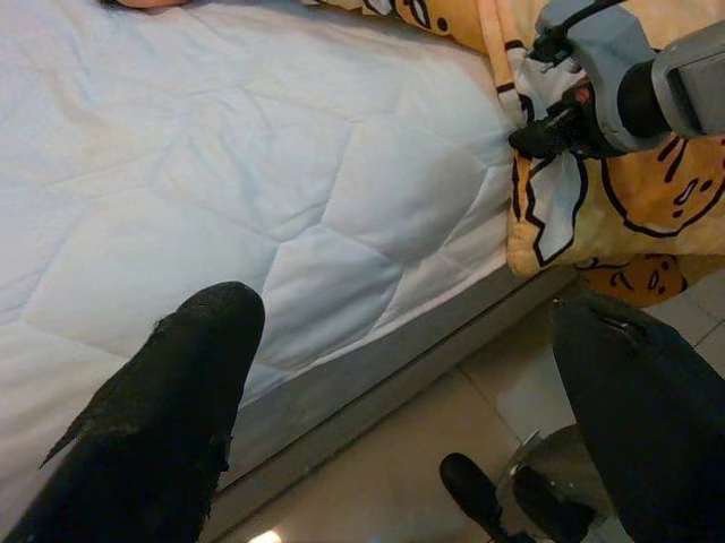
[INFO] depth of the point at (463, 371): 86.5 centimetres
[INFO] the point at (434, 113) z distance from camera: 35.3 centimetres
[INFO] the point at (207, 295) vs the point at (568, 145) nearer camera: the point at (207, 295)
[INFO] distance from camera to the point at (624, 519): 7.1 centimetres
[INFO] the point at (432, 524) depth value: 73.2 centimetres
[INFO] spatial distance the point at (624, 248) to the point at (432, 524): 52.6 centimetres
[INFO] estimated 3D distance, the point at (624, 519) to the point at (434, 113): 32.5 centimetres
